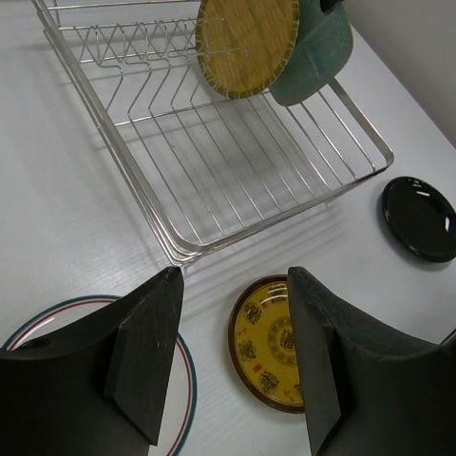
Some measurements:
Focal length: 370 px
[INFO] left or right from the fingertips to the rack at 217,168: Left
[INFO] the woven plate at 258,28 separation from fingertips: 17.2in
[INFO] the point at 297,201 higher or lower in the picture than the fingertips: Higher
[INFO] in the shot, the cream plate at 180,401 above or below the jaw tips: Below
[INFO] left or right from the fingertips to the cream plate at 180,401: Left
